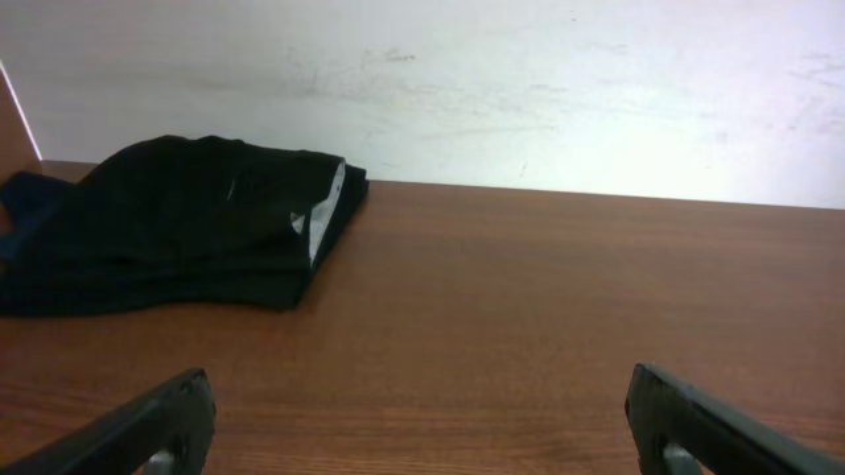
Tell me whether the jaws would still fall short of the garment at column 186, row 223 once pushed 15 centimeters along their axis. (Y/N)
Y.

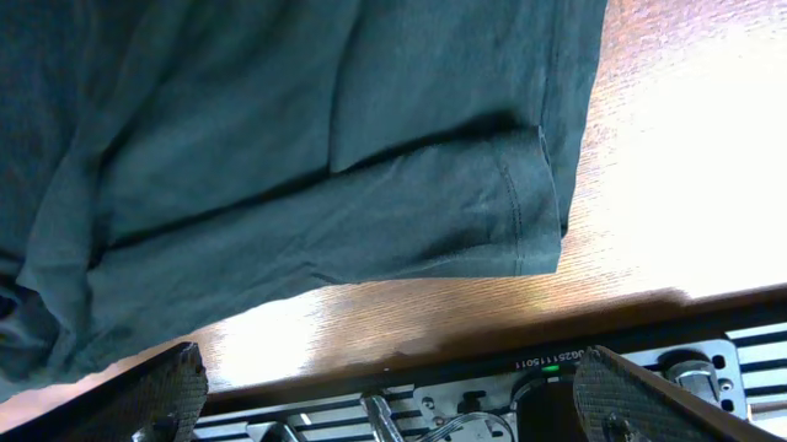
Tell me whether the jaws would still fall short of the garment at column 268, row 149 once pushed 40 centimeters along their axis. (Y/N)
N.

